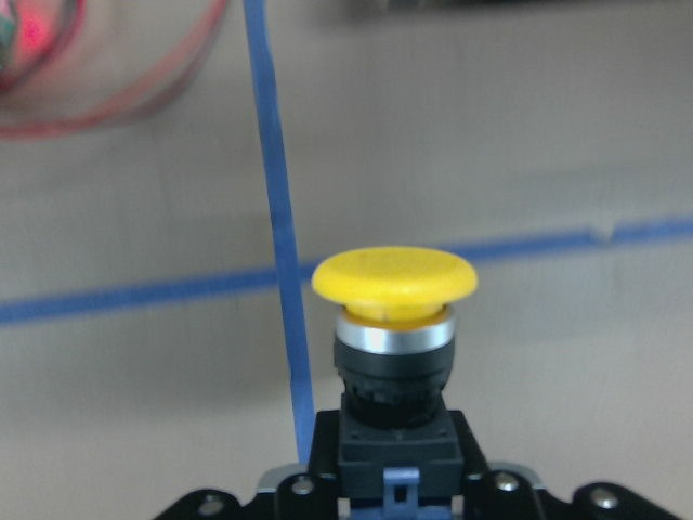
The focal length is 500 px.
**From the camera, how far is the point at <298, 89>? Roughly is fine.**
23 cm.

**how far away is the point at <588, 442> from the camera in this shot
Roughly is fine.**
26 cm.

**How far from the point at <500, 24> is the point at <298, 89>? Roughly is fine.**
10 cm.

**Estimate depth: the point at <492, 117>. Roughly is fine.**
24 cm.

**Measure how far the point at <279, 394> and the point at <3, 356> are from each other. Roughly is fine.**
13 cm.

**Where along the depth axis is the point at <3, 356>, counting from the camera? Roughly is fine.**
23 cm.

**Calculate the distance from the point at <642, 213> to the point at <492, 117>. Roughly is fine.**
9 cm.

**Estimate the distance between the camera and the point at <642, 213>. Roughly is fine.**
25 cm.

